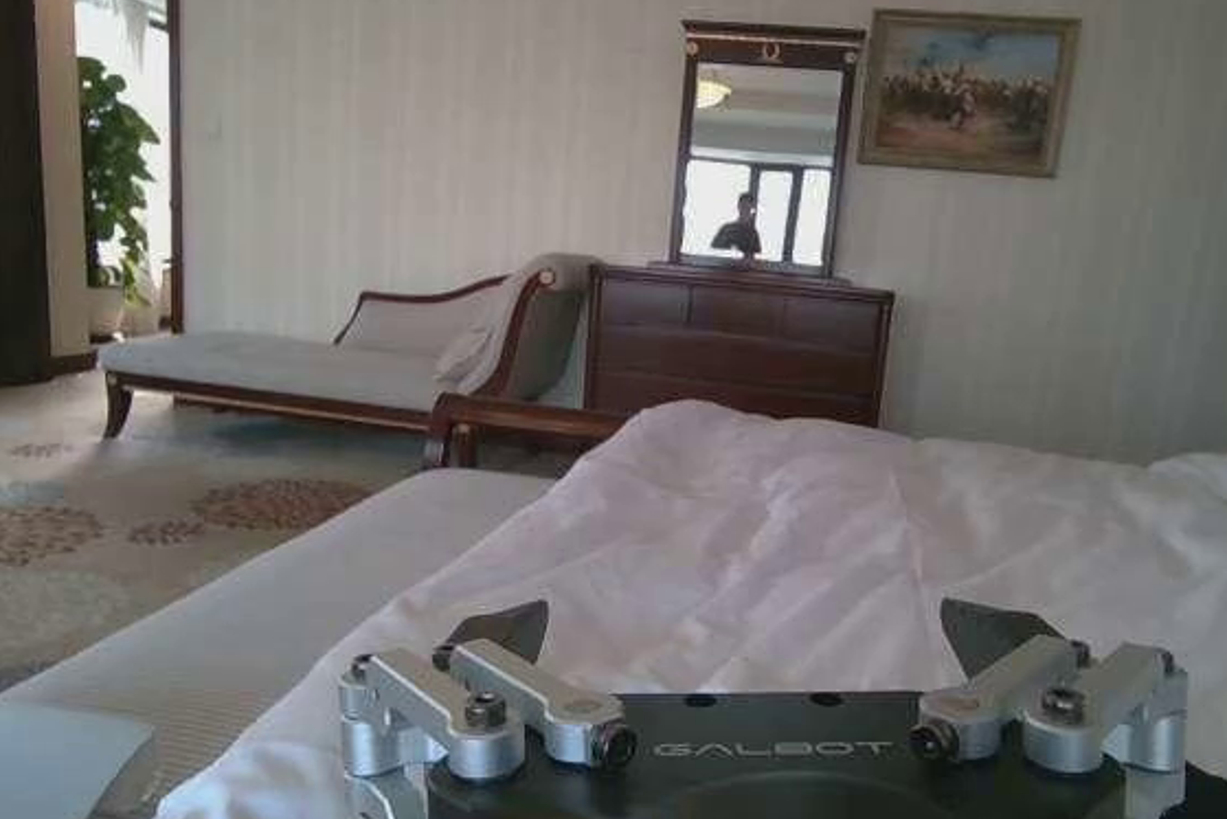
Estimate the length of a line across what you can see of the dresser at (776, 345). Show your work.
Physical size ≈ 111.4 cm
Edge pixels: (590, 336), (886, 351)
Size in pixels = √((886 - 590)² + (351 - 336)²) = 296 px
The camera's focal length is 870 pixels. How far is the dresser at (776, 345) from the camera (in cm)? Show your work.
Distance from the camera = focal length × physical size / size in pixels = 870 × 111.4 / 296 = 327.4 cm
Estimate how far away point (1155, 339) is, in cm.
348.3
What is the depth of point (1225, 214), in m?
3.38
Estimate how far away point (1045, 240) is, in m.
3.48
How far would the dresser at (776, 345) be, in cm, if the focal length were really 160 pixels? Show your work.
Distance from the camera = focal length × physical size / size in pixels = 160 × 111.4 / 296 = 60.2 cm
